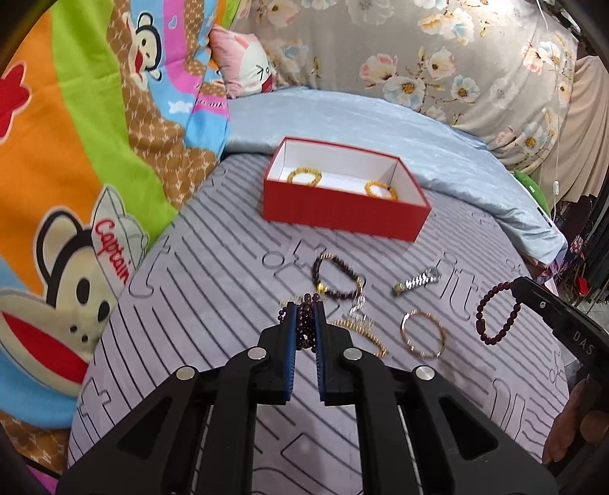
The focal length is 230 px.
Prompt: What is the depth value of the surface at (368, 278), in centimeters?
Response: 27cm.

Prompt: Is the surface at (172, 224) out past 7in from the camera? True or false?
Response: True.

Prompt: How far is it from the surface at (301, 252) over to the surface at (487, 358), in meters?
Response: 0.28m.

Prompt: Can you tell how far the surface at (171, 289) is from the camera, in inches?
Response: 9in.

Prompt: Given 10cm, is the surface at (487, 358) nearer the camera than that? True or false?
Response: False.

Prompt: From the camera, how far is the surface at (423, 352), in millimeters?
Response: 208mm.

